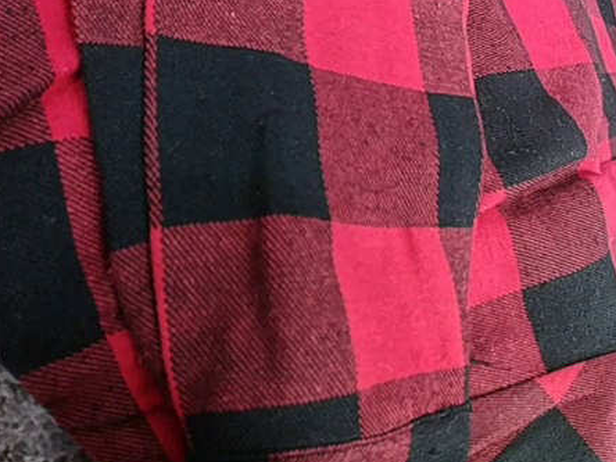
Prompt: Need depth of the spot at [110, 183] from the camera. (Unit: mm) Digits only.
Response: 77

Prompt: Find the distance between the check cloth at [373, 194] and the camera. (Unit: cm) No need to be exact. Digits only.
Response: 11

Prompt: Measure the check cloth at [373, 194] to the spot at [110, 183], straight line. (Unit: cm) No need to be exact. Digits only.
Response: 6

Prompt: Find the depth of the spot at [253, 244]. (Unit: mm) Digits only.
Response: 87

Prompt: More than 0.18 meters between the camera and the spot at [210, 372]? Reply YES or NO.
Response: NO

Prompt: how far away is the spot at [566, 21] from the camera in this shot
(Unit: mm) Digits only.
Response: 162

